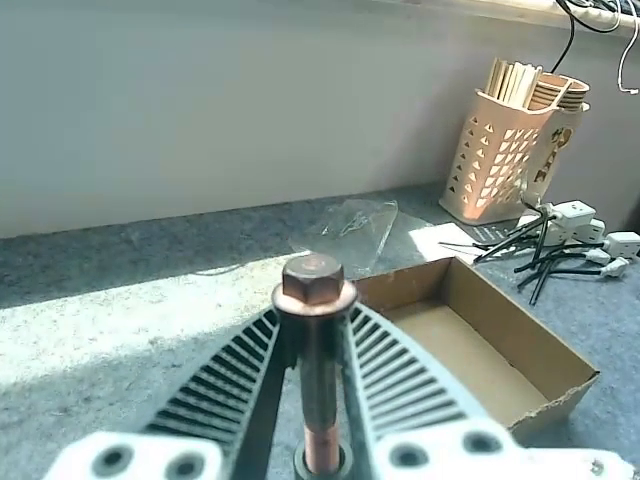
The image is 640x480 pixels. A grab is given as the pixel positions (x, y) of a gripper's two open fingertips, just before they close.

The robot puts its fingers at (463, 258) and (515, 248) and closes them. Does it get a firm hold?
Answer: No

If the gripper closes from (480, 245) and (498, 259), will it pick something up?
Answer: Yes

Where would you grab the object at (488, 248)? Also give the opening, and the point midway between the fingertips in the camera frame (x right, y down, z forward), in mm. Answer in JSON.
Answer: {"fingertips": [[464, 240], [516, 266]], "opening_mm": 64, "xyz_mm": [199, 16, 530]}

